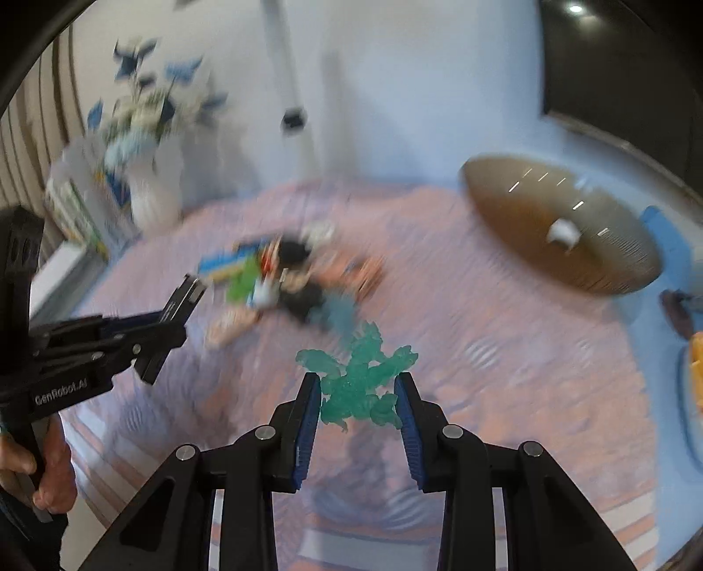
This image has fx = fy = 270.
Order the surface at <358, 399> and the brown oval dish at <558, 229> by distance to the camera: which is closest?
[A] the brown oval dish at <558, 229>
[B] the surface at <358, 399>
B
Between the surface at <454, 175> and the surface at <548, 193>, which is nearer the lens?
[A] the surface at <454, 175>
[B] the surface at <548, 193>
B
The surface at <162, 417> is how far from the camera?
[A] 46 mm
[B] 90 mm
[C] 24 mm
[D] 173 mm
D
